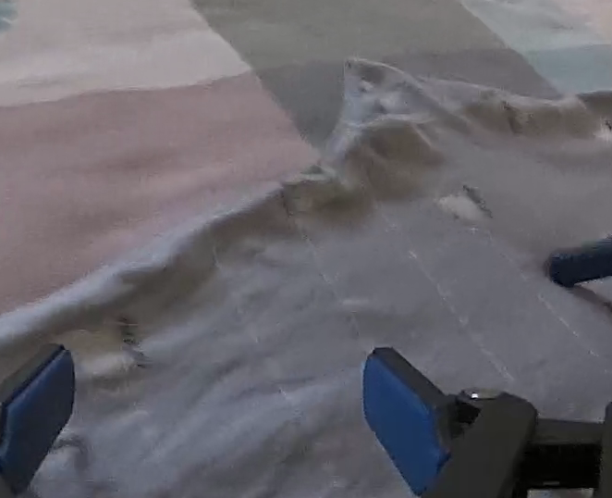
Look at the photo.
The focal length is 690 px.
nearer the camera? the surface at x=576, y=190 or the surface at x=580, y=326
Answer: That's the surface at x=580, y=326.
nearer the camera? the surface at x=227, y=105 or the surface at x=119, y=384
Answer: That's the surface at x=119, y=384.
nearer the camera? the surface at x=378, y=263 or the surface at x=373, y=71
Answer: That's the surface at x=378, y=263.
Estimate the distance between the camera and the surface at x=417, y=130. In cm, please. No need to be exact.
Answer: It's about 33 cm away.
